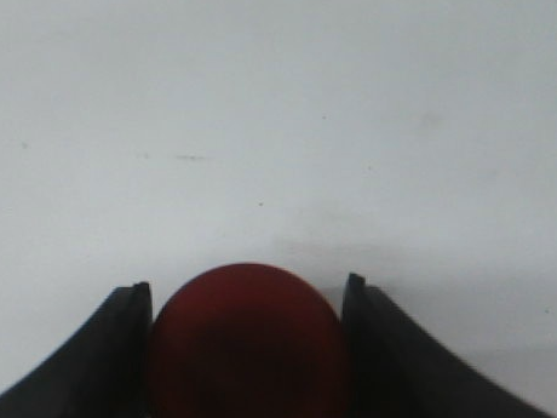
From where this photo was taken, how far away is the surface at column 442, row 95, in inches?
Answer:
It's 7.6 in away.
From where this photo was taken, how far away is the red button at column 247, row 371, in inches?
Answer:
It's 3.9 in away.
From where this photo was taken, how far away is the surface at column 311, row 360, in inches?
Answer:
It's 3.9 in away.
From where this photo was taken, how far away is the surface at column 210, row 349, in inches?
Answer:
It's 3.9 in away.
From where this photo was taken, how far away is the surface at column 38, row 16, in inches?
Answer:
It's 7.4 in away.
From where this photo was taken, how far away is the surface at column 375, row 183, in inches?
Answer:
It's 7.2 in away.
